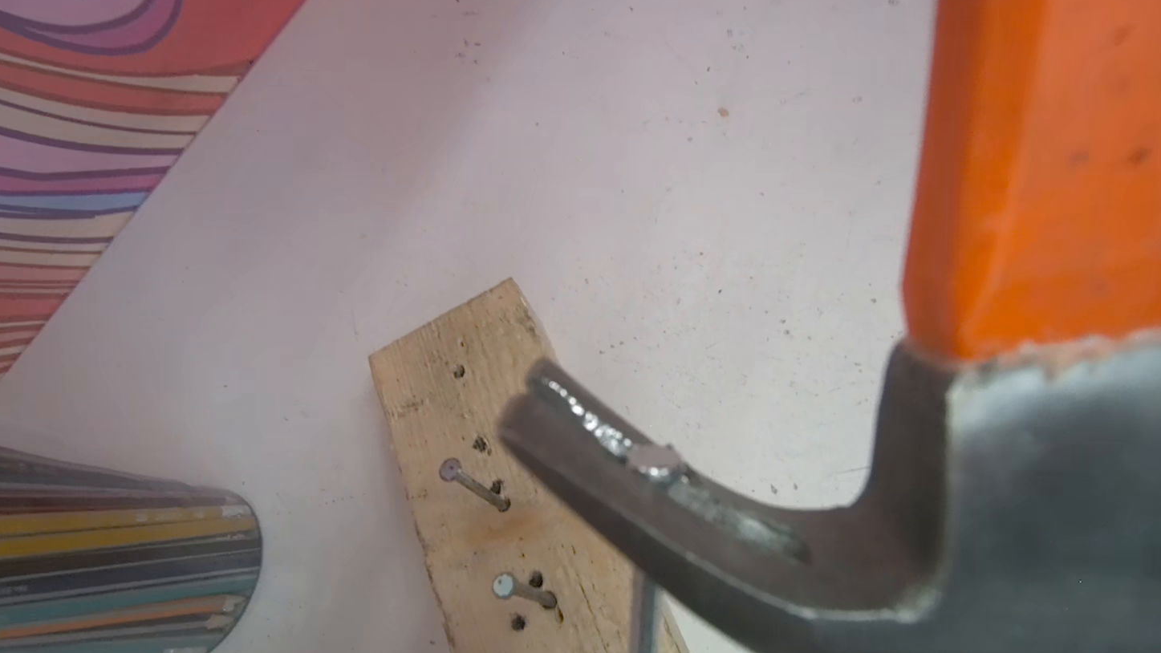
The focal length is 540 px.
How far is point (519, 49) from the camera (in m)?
0.38
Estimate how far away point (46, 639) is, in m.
0.20
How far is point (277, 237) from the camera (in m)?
0.36
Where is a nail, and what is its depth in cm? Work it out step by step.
Position in the image: (506, 587)
Opposite edges: (493, 583), (556, 597)
Apparent size = √((556 − 493)² + (597 − 583)²) = 65 px
True size ≈ 2.5 cm
Distance = focal length × true size / apparent size = 540 × 2.5 / 65 = 20.8 cm
